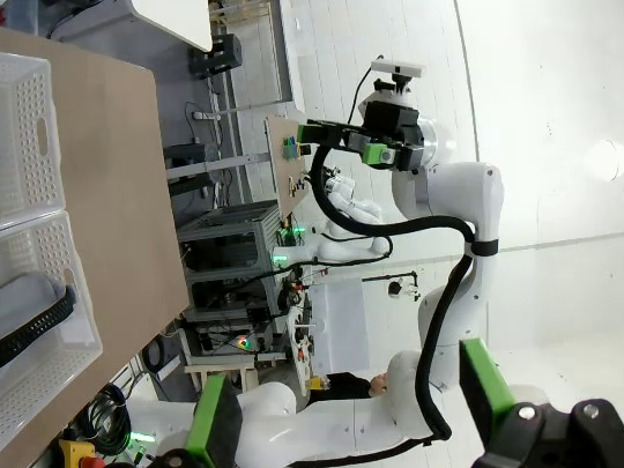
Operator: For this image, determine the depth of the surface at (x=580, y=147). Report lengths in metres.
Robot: 3.321 metres
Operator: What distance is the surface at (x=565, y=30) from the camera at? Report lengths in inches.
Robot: 122.0 inches
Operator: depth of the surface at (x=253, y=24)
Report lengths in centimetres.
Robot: 360.4 centimetres
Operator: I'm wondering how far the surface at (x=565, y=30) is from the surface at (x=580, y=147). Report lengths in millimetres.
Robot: 1135 millimetres
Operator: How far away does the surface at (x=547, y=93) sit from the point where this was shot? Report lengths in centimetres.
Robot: 328.8 centimetres
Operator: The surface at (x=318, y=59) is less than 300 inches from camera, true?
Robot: yes
